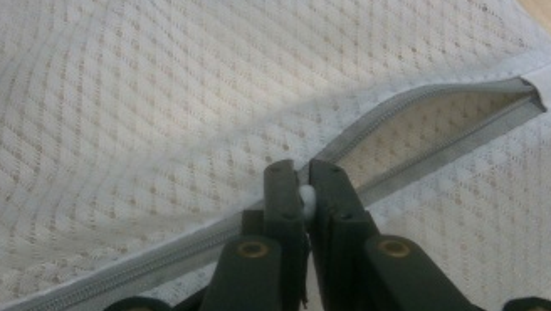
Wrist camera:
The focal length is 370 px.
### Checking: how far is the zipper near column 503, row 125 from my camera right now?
Looks like 14.2 centimetres.

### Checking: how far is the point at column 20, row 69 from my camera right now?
Looks like 13.4 centimetres.

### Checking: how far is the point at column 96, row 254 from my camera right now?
Looks like 10.4 centimetres.

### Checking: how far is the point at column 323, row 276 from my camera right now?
Looks like 7.8 centimetres.

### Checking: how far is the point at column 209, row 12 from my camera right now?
Looks like 14.6 centimetres.

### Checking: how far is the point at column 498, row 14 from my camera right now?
Looks like 15.4 centimetres.

